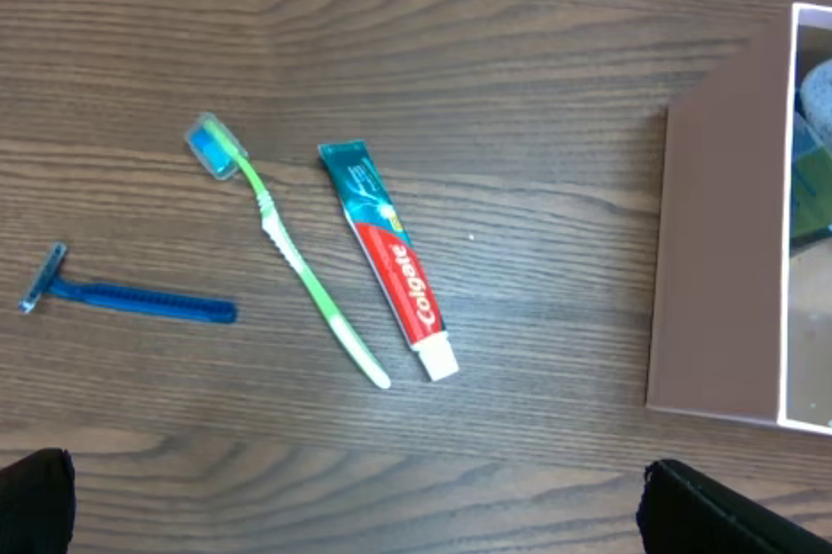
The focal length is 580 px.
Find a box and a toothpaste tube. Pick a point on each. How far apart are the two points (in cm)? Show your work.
Box: pixel (809, 380), depth ≈ 32.4 cm
Toothpaste tube: pixel (369, 211), depth ≈ 32.1 cm
Difference in the image plane ≈ 26.7 cm
Depth difference = 32.4 − 32.1 = 0.3 cm
Straight-line distance = √(difference in the image plane² + depth difference²) = √(26.7² + 0.3²) = 26.7 cm
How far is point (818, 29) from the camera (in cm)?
26.1
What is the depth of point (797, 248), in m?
0.295
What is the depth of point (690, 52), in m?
0.359
